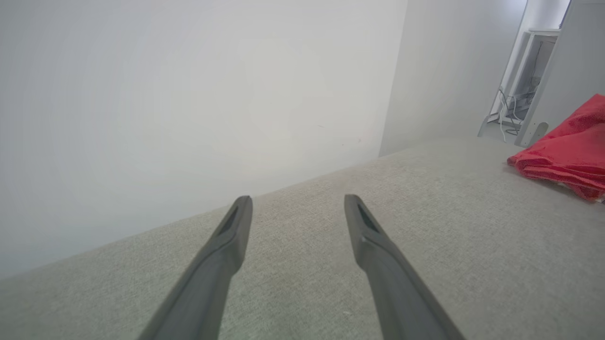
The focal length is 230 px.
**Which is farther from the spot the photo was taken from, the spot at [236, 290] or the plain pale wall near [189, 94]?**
the plain pale wall near [189, 94]

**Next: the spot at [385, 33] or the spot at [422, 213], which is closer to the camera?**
the spot at [422, 213]

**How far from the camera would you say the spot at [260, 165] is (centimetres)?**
approx. 50.7 cm

